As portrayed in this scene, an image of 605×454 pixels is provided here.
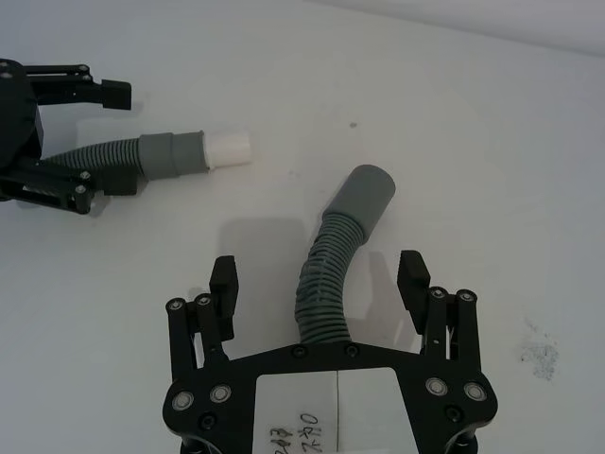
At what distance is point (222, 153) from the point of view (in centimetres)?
21.4

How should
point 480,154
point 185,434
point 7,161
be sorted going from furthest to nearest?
point 480,154 > point 7,161 > point 185,434

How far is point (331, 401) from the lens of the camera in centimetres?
10.1

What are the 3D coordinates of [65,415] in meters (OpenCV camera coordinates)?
(-0.103, 0.082, 0.159)

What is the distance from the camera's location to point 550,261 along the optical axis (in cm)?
19.8

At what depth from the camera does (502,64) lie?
286mm

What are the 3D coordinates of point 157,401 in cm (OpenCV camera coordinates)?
(-6.4, 7.6, 16.1)

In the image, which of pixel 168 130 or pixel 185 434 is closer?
pixel 185 434

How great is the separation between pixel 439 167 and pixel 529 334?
0.106 m

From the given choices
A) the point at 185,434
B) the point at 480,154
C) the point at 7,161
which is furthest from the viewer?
the point at 480,154

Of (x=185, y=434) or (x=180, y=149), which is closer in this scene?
(x=185, y=434)

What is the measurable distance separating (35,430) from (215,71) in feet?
0.781

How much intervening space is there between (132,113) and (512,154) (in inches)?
9.98

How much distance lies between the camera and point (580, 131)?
0.829 ft

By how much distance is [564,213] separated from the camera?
216mm

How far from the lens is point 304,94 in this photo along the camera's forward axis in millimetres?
262

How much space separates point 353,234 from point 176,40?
231mm

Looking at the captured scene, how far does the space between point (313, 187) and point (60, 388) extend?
0.159 metres

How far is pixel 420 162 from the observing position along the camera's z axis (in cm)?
23.3

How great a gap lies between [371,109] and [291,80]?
0.063 metres

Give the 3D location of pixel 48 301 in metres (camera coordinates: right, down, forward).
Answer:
(-0.128, 0.037, 0.184)

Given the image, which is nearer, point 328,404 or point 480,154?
point 328,404

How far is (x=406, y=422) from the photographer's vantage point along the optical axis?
9.5cm
